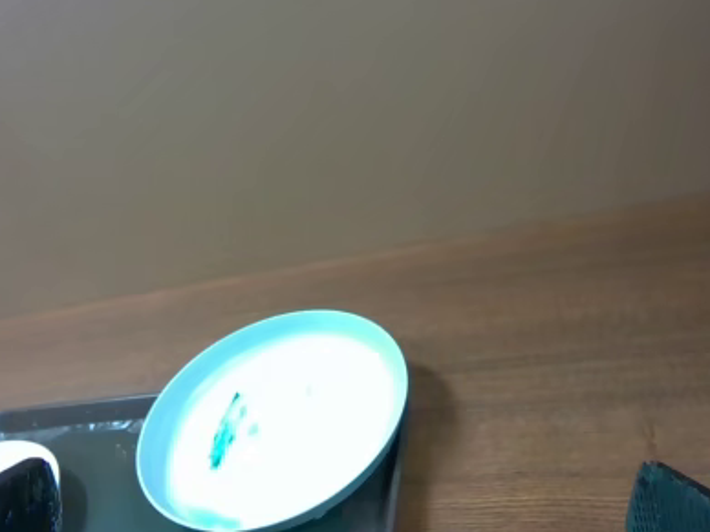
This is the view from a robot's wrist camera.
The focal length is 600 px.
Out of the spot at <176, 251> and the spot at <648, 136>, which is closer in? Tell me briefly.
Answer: It looks like the spot at <648, 136> is nearer.
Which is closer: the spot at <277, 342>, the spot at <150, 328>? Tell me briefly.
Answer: The spot at <277, 342> is nearer the lens.
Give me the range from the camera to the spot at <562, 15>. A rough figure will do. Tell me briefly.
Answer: It's 504 millimeters away.
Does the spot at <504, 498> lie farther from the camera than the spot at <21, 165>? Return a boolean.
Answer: false
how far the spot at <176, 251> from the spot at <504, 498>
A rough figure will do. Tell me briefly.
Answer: It's about 478 millimeters.
